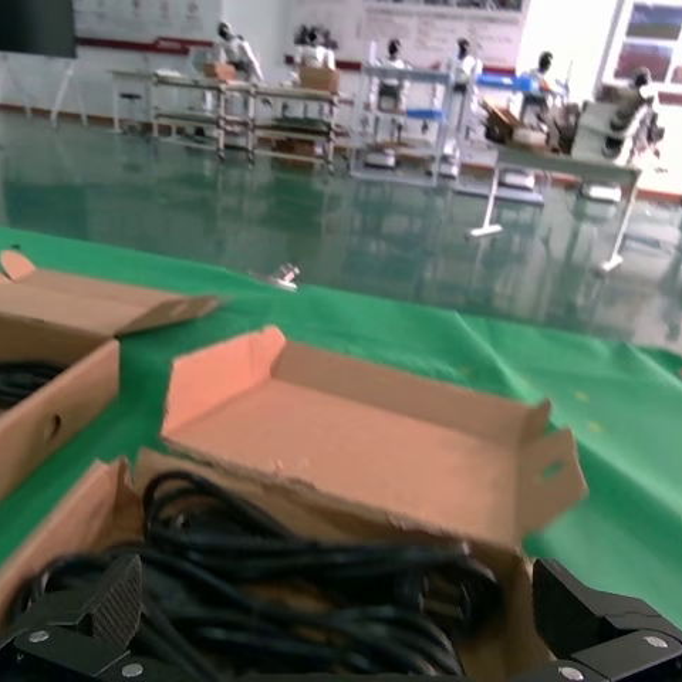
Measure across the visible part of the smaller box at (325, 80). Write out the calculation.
Real size ≈ 35.5 cm
Endpoints: (300, 77), (340, 82)
Size in the image = √((340 − 300)² + (82 − 77)²) = 40 px
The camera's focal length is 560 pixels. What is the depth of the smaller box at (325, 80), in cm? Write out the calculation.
Depth = focal length × real size ÷ size in the image = 560 × 35.5 ÷ 40 = 497.0 cm
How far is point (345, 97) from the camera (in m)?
5.037
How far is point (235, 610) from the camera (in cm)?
26.1
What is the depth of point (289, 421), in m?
0.428
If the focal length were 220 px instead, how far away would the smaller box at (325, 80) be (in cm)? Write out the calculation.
Depth = focal length × real size ÷ size in the image = 220 × 35.5 ÷ 40 = 195.2 cm
